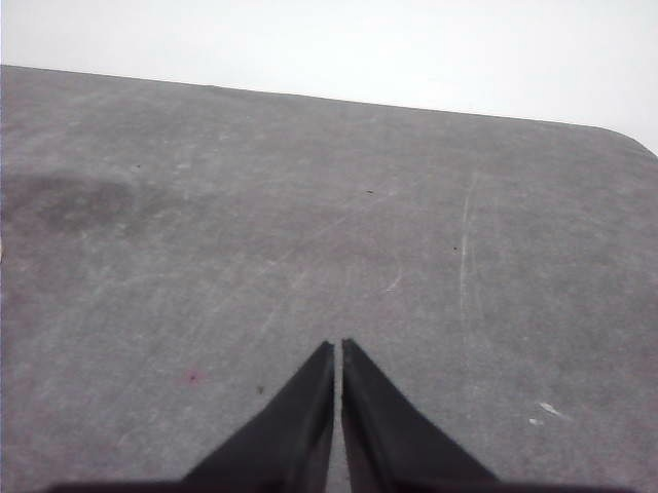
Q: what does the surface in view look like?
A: it's a flat grey surface with some scuffs, streaks and small specks on it.
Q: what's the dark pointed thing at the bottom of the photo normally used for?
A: gripping and picking things up
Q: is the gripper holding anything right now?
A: no, it doesn't look like it's holding anything.
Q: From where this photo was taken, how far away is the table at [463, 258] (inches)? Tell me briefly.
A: The table at [463, 258] lies at roughly 14.5 inches from the camera.
